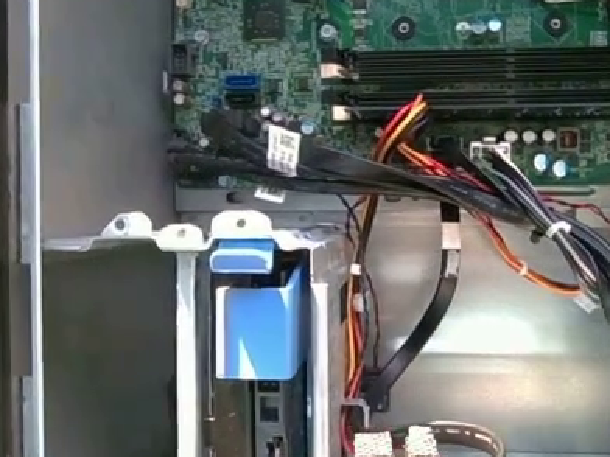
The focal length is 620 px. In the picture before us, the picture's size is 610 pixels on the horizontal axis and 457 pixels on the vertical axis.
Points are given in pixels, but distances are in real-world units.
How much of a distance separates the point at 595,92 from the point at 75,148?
0.754ft

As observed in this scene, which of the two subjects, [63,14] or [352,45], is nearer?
[63,14]

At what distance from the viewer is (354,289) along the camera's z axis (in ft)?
0.86

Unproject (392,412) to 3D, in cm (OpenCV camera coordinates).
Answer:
(4.7, 9.9, 33.1)

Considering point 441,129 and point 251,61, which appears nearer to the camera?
point 441,129

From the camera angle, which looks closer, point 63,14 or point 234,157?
point 63,14

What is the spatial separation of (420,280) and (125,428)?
0.16 m

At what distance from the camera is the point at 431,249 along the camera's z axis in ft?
1.06

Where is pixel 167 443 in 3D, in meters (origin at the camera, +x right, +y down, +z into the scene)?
(-0.070, 0.110, 0.325)

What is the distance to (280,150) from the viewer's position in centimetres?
24.4

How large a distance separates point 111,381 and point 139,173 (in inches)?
3.62

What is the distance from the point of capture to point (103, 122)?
25.1 cm

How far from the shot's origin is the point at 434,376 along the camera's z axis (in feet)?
1.07

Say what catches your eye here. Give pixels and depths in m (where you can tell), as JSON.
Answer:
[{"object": "disk", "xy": [262, 325], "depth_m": 0.180}, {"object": "black flat cable", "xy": [428, 319]}]

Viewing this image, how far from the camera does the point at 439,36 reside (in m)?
0.30

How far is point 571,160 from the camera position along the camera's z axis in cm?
29.3

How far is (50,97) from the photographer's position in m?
0.21

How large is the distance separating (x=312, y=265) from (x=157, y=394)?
0.544 feet
